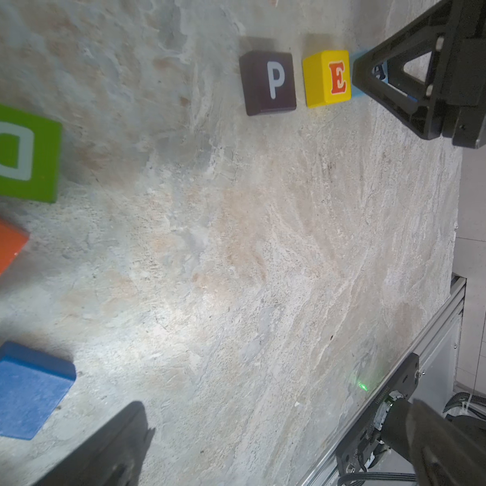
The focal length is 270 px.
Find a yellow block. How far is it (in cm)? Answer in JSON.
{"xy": [327, 66], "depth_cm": 17.4}
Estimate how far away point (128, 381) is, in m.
0.156
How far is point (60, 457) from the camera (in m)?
0.141
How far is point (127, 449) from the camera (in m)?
0.079
